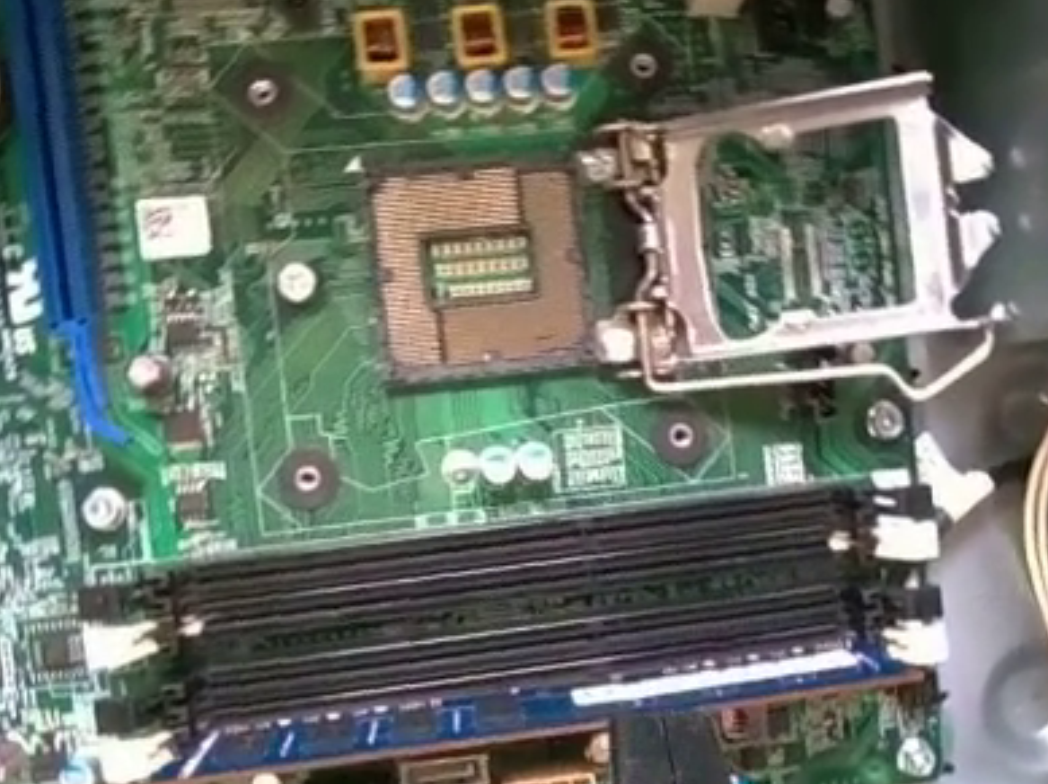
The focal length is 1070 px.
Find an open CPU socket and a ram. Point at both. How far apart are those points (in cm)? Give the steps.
Open CPU socket: at (475, 270), depth: about 20.9 cm
Ram: at (529, 720), depth: about 19.2 cm
Difference across the image: about 8.5 cm
Depth difference = 20.9 - 19.2 = 1.7 cm
Distance = sqrt(difference across the image^2 + depth difference^2) = sqrt(8.5^2 + 1.7^2) = 8.7 cm
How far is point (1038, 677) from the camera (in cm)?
23.9
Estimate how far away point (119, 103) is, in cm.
20.0
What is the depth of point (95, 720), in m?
0.187
